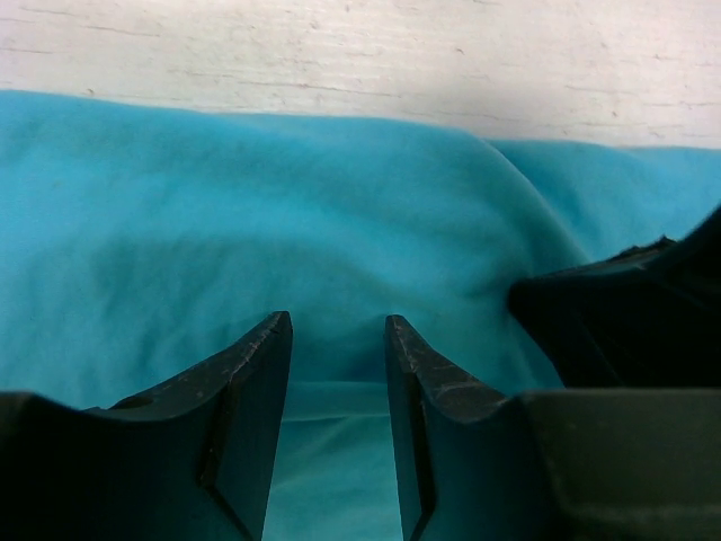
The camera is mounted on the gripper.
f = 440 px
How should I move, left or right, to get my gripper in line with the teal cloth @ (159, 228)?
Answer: left
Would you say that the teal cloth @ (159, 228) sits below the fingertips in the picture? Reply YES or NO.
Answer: NO
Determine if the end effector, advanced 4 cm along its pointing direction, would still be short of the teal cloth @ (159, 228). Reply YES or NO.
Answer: NO
